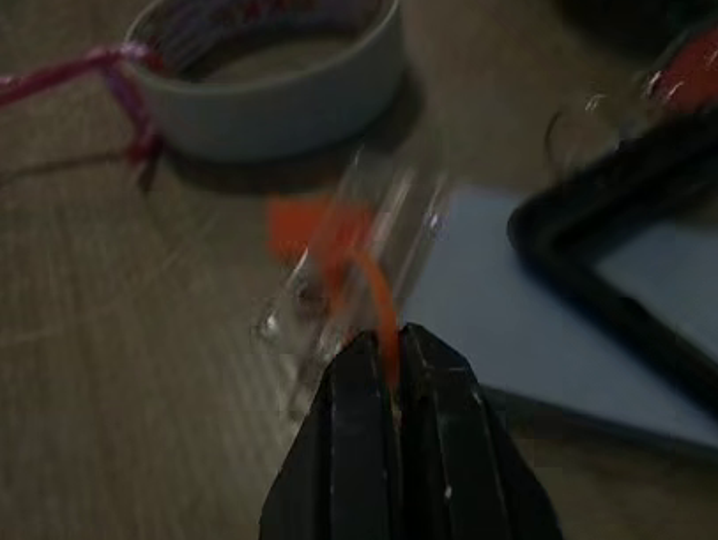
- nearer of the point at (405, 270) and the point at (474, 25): point at (405, 270)
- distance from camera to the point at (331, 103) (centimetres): 19.7
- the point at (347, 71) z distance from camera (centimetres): 19.5
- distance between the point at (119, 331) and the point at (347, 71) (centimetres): 9.3
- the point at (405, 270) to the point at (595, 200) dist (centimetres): 4.8
